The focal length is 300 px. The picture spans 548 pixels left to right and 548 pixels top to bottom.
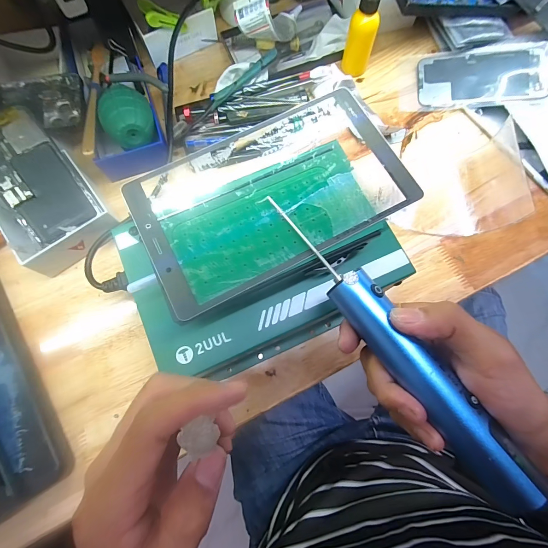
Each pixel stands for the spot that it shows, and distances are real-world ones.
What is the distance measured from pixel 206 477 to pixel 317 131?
39.3 centimetres

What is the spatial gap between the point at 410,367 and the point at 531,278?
120.7 cm

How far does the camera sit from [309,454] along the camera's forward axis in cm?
44.5

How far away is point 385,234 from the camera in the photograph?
0.889ft

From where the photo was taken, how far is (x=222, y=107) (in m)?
0.388

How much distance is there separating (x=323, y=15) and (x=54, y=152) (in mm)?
408

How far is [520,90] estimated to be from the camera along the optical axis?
15.75 inches

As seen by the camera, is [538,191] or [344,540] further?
[538,191]

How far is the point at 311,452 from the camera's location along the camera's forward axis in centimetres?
44.6

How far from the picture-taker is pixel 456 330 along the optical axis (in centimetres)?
16.8

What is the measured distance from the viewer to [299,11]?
42.8 cm

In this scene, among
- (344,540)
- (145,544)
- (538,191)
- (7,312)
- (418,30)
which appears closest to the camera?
(145,544)

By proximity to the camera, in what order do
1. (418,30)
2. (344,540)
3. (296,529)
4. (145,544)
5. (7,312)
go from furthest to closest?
(418,30) > (7,312) > (296,529) > (344,540) > (145,544)

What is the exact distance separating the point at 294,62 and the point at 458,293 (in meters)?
0.376

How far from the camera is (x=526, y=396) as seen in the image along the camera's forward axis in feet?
0.531

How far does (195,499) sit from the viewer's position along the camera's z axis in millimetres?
137

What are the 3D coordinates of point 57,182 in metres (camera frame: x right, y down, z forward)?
(-0.244, -0.103, 0.342)

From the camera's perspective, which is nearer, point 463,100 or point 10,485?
point 10,485

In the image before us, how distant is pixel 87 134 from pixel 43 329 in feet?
0.724

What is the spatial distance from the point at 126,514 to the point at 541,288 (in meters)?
1.371

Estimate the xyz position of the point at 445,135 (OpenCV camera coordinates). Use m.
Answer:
(0.226, -0.183, 0.401)

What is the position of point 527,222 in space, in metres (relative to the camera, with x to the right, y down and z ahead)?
(0.311, -0.063, 0.372)
